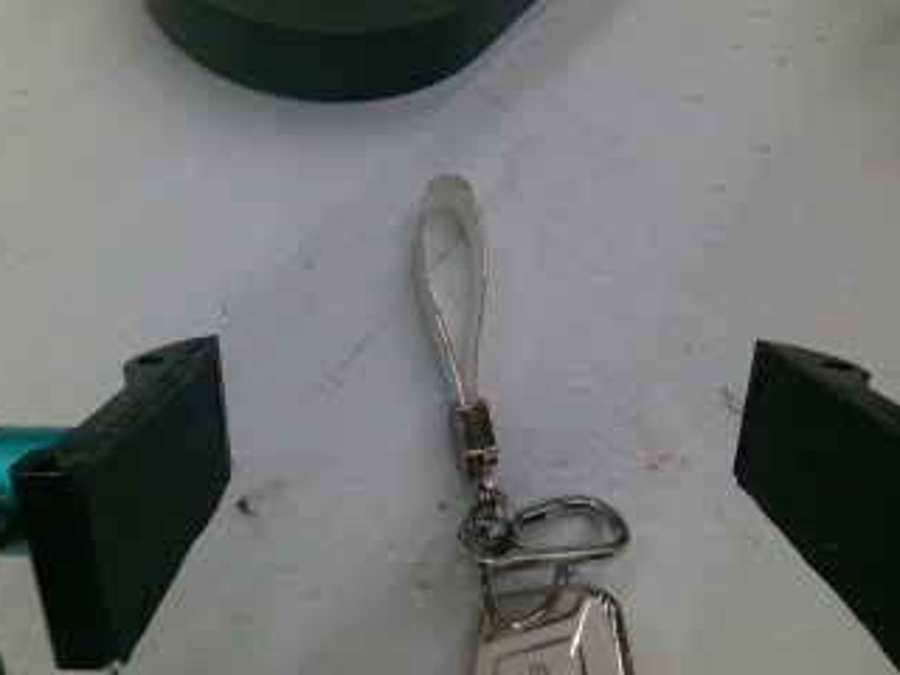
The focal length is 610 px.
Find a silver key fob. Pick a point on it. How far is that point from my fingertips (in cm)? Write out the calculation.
Where the fingertips would meet: at (474, 377), depth ≈ 11.4 cm
Silver key fob: at (563, 639), depth ≈ 13.3 cm
Ahead = object depth - fingertip depth = 13.3 - 11.4 = 1.9 cm
Right of the fingertips ≈ 2.1 cm
Down from the fingertips ≈ 5.9 cm
Total distance = √(ahead² + right² + down²) = √(1.9² + 2.1² + 5.9²) = 6.5 cm
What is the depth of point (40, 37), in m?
0.220
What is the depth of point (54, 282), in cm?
18.0
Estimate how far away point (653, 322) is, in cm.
19.7
